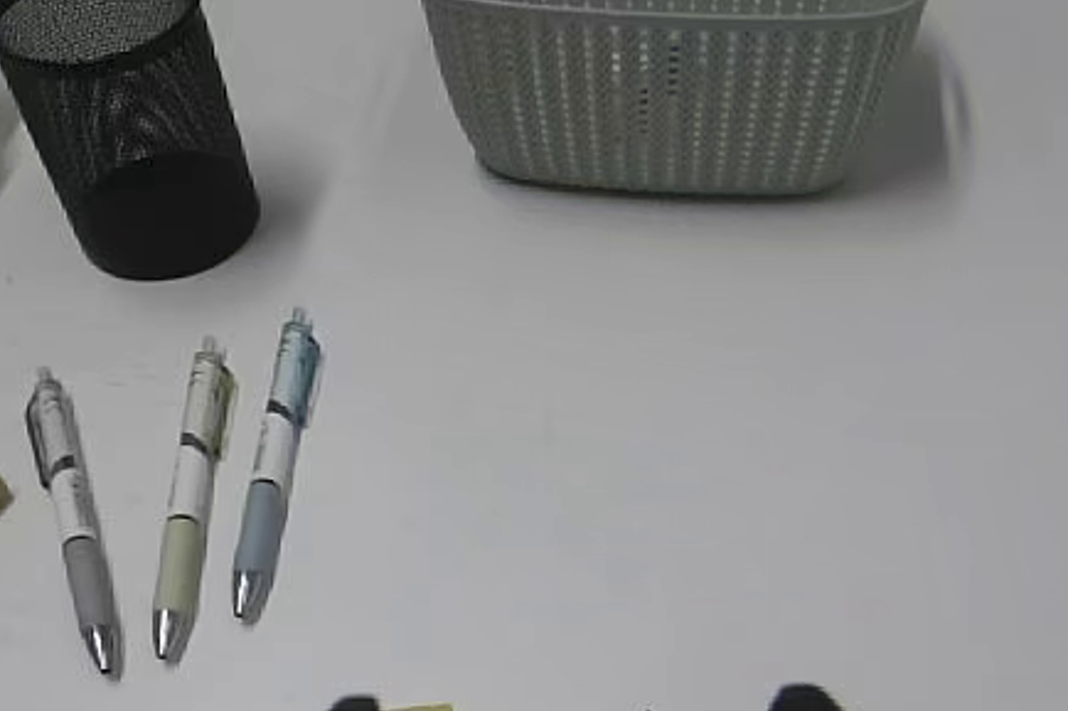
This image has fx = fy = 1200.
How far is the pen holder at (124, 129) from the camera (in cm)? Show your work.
Actual span: about 7.4 cm
Opposite edges: (37, 150), (226, 96)
Span in the image = sqrt((226 - 37)^2 + (150 - 96)^2) = 197 px
Distance = focal length * actual span / span in the image = 1200 * 7.4 / 197 = 45.1 cm
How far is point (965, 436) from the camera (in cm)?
44.1
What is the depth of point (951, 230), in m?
0.510
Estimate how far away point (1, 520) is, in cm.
43.1
